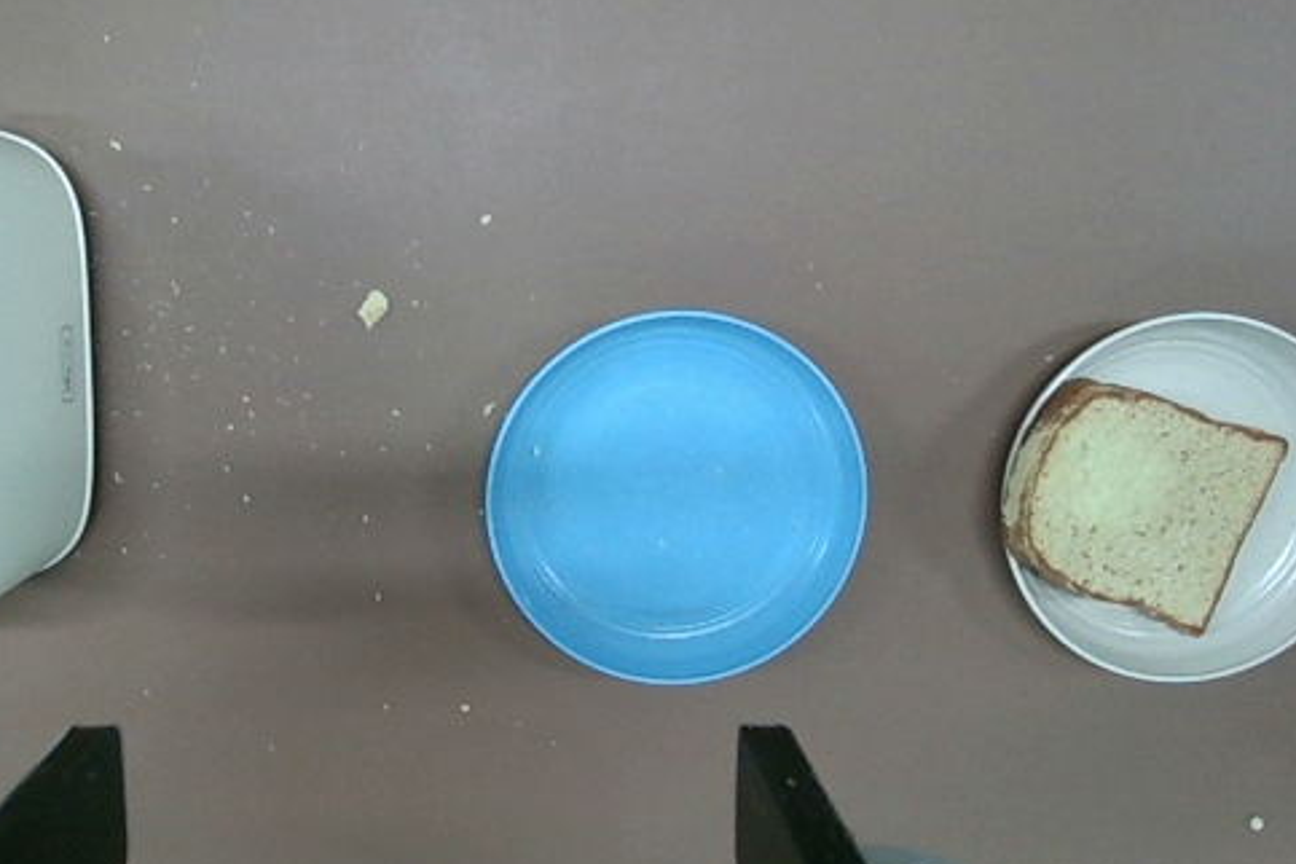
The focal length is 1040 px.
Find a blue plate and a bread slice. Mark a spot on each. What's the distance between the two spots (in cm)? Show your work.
Blue plate: pixel (680, 465), depth ≈ 55.4 cm
Bread slice: pixel (1130, 489), depth ≈ 53.0 cm
Offset across the image ≈ 22.9 cm
Depth offset = 55.4 − 53.0 = 2.4 cm
Total distance = √(offset across the image² + depth offset²) = √(22.9² + 2.4²) = 23.0 cm
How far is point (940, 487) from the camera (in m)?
0.564
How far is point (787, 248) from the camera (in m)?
0.549
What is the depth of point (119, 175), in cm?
54.1
